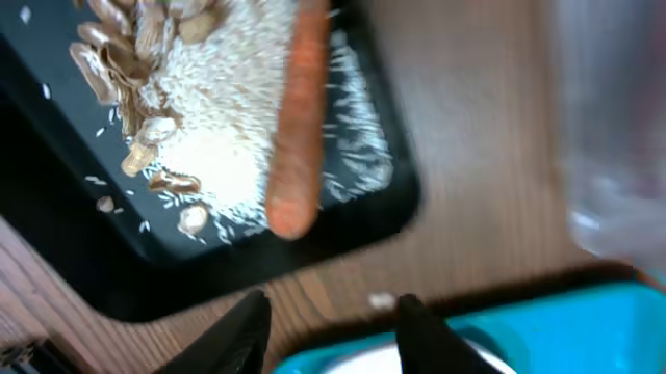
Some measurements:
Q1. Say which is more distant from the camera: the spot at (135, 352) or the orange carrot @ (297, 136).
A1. spot at (135, 352)

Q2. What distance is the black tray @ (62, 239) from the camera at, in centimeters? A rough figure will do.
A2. 17

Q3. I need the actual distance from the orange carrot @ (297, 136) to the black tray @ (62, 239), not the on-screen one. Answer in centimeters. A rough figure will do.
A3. 13

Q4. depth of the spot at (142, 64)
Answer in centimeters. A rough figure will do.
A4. 16

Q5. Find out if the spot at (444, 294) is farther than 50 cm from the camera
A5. No

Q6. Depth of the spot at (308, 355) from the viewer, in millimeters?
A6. 240

